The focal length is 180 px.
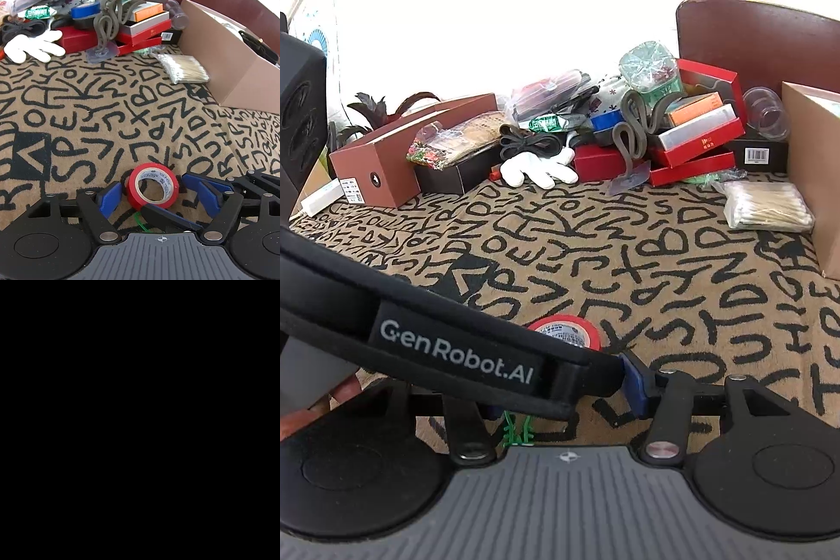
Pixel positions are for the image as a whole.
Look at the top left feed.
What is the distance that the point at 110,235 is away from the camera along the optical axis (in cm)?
6.3

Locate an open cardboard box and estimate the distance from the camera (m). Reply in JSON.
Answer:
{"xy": [244, 75], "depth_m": 0.233}

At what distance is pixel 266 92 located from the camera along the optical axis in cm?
28.0

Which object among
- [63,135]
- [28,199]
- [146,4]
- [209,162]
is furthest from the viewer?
[146,4]

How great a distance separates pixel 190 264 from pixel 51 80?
256 mm

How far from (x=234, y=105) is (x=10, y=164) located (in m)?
0.357

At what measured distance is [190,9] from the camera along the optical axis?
33.1 centimetres

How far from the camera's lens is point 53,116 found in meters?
0.189

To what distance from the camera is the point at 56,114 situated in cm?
19.1

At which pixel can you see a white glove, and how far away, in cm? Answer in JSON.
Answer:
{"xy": [34, 45], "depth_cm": 24.4}

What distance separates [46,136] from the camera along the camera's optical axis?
172mm

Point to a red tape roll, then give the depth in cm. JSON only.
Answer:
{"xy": [154, 185], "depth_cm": 17.3}

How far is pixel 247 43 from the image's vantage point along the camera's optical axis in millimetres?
368

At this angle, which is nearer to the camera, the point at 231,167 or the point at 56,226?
the point at 56,226

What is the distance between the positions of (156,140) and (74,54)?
0.211 meters

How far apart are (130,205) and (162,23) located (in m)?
0.305

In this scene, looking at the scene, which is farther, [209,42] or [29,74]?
[209,42]

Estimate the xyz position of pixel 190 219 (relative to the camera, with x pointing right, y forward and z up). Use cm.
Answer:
(4.8, 15.8, -7.9)

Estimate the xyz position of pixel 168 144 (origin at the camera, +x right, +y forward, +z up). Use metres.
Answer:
(0.035, 0.212, -0.006)

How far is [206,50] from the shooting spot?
304 mm
